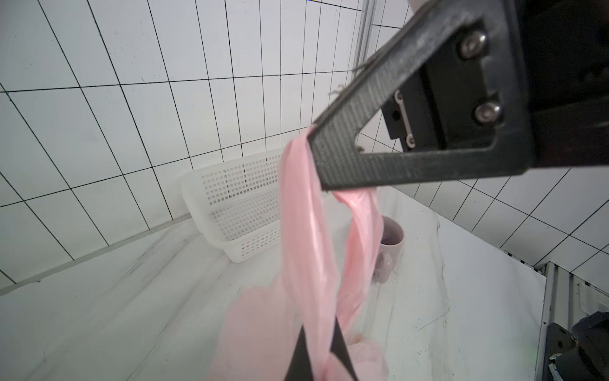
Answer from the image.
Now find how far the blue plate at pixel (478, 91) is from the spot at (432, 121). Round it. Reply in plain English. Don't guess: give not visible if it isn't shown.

not visible

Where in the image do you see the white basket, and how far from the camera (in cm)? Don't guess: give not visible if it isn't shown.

(237, 211), 57 cm

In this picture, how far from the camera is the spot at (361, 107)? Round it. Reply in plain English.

Depth: 6 cm.

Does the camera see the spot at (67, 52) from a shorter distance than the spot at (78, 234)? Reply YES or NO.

YES

